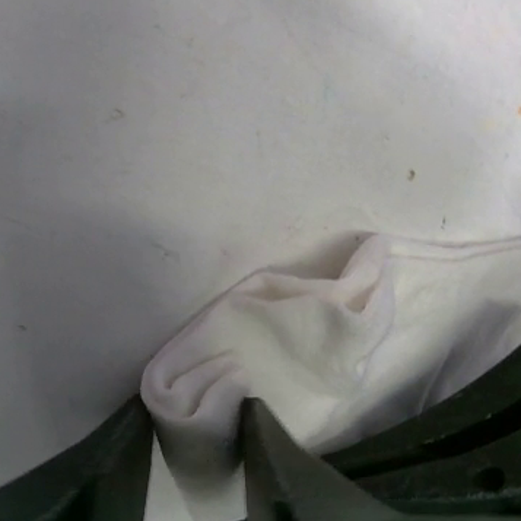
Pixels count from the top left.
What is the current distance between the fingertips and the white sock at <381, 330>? approximately 5.8 centimetres
